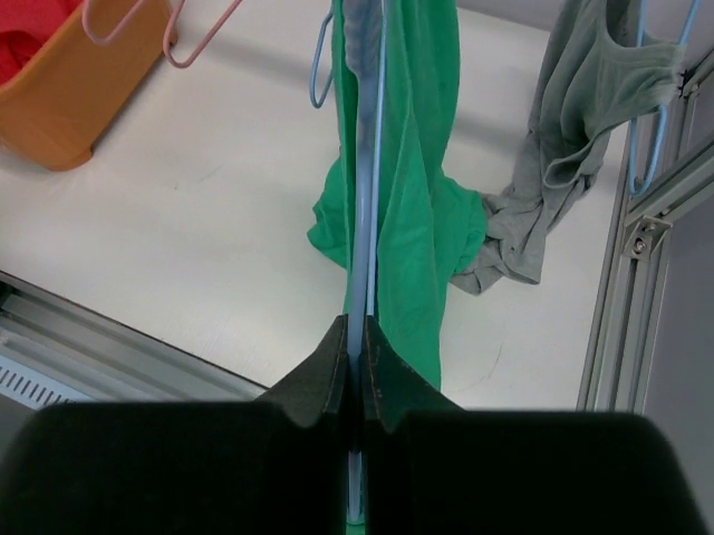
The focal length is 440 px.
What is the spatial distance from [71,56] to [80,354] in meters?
0.372

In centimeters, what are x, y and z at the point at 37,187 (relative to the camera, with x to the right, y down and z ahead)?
(-47.0, -12.5, 63.1)

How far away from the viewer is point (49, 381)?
528 millimetres

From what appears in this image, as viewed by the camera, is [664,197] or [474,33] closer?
[664,197]

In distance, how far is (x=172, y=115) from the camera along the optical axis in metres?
0.675

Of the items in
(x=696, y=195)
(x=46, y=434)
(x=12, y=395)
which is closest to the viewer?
(x=46, y=434)

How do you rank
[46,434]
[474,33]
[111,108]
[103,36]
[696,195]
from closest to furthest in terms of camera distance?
[46,434]
[696,195]
[103,36]
[111,108]
[474,33]

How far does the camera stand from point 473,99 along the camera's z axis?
0.679 m

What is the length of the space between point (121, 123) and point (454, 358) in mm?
609

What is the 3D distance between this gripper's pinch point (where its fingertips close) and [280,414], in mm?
112

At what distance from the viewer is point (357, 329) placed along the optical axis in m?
0.125

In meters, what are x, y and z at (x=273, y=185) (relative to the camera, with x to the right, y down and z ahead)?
(-0.122, -0.127, 0.628)

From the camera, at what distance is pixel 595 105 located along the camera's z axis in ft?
1.442

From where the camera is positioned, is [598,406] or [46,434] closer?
[46,434]

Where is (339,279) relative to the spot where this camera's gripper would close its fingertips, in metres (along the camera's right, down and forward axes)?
(-0.023, -0.010, 0.426)

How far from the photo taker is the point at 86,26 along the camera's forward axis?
52.0cm

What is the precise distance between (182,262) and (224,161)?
16.7 cm

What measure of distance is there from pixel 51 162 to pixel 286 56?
15.28 inches

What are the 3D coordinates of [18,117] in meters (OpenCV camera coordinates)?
(-0.410, -0.188, 0.520)

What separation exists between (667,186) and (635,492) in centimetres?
56.6

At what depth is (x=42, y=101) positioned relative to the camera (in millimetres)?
527

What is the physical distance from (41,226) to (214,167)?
0.834 feet

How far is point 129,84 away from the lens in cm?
65.7

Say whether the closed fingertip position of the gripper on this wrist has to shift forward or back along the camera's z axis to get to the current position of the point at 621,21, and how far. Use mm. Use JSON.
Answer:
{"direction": "forward", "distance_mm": 245}

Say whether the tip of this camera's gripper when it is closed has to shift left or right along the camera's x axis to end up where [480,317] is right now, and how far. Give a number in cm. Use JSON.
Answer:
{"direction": "right", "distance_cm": 15.7}

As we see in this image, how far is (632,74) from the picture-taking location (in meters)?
0.320

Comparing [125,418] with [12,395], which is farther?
[12,395]
